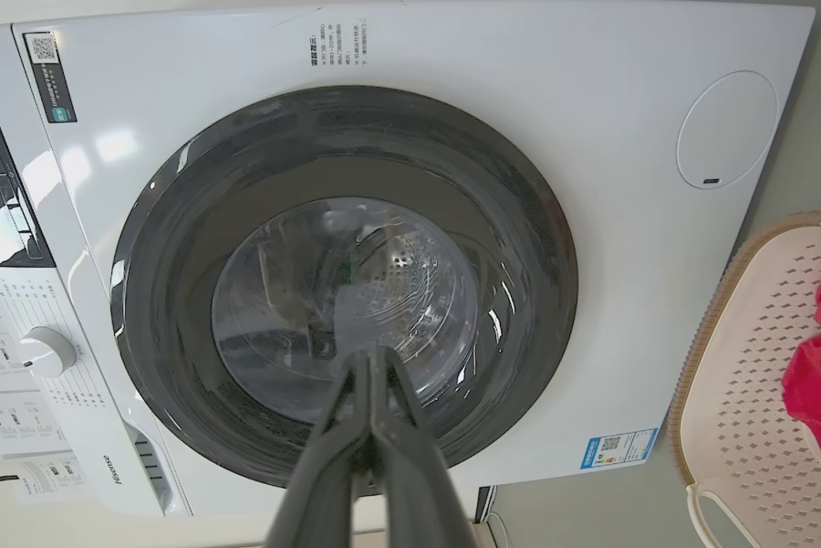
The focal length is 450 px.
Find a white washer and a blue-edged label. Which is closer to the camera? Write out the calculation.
White washer: pixel (567, 119), depth: about 36.9 cm
Blue-edged label: pixel (611, 449), depth: about 60.1 cm
Comparison: 36.9 < 60.1
Closer: white washer
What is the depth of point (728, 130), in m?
0.379
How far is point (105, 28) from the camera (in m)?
0.328
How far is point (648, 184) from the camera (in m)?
0.404
